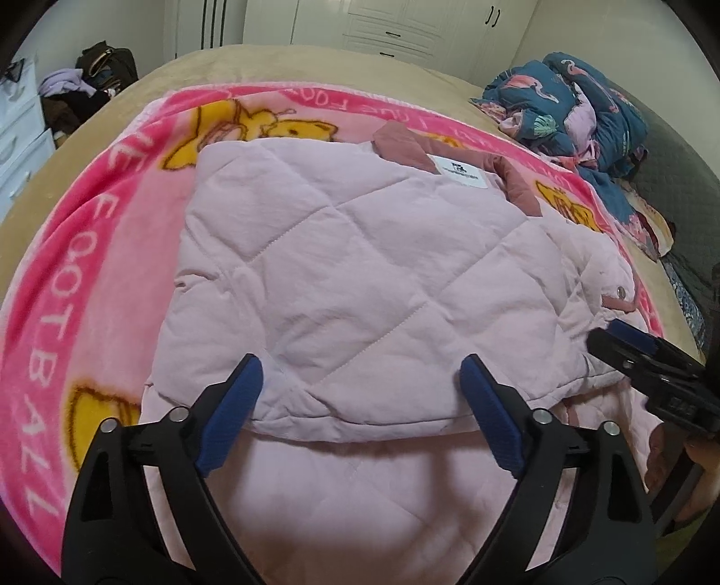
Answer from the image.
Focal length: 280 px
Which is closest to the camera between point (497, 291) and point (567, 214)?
point (497, 291)
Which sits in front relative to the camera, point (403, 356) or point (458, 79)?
point (403, 356)
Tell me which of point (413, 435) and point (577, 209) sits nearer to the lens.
point (413, 435)
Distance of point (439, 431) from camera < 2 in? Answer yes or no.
no
